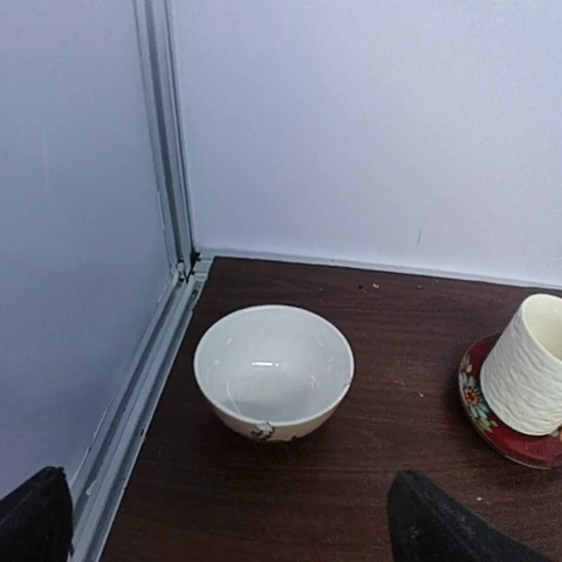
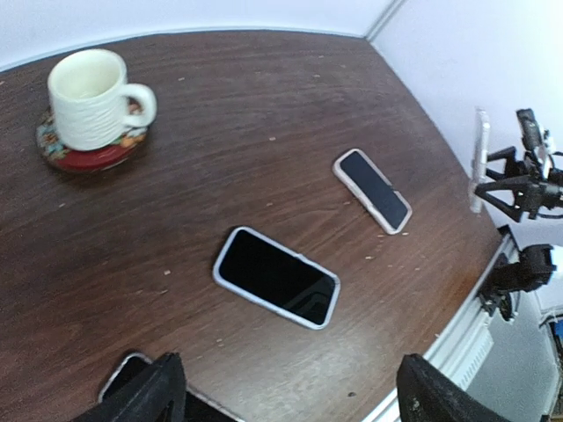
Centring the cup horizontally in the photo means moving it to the right.
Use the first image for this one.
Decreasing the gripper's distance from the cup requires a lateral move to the right.
